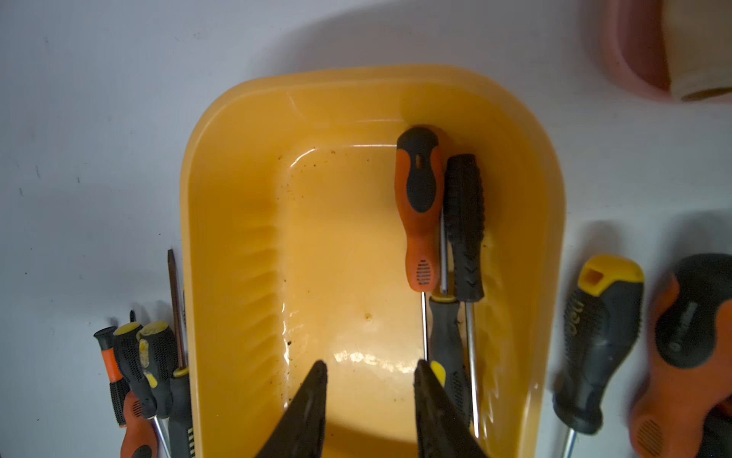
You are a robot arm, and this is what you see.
Input: i need the depth for the spot at [327, 177]
Output: Looks like 6.7 in.
Input: From the camera, how far is the spot at [280, 157]?
Output: 6.5 in.
Input: I'm trying to figure out if the spot at [108, 195] or the spot at [447, 283] is closer to the camera. Which?
Output: The nearer one is the spot at [447, 283].
